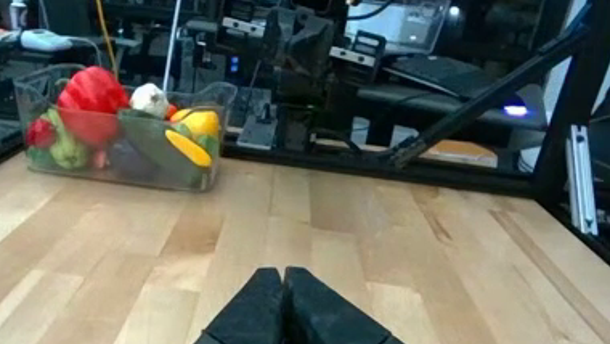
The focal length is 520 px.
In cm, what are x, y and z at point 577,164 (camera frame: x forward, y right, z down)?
(72.7, 35.0, -0.8)

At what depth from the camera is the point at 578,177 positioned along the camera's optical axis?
71.8 centimetres

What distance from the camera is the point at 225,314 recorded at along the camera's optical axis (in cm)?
7.9

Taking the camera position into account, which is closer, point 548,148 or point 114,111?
point 114,111

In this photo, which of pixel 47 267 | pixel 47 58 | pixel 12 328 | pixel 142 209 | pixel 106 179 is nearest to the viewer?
pixel 12 328

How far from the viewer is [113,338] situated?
33.8 centimetres

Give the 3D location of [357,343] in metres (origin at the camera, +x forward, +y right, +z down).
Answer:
(0.071, 0.007, 0.023)

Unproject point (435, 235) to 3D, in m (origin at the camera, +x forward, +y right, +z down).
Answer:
(0.601, 0.143, 0.072)

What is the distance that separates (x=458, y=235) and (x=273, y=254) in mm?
233

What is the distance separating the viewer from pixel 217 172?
26.90 inches

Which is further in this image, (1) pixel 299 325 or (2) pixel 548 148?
(2) pixel 548 148

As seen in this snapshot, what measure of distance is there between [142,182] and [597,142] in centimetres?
116.5

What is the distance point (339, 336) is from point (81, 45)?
2189 mm

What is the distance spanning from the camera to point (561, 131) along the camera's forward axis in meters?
0.754

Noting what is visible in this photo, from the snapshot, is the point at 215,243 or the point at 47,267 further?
the point at 215,243

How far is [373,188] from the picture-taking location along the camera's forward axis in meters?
0.717

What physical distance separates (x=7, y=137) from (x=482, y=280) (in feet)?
1.870

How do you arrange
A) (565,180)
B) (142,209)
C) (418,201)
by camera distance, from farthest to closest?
(565,180), (418,201), (142,209)

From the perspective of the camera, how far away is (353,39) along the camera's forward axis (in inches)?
23.84

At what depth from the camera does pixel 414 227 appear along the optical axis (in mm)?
612

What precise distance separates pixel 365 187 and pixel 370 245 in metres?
0.179

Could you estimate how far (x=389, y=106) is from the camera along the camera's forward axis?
107.3cm

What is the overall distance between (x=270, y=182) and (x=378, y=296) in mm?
266
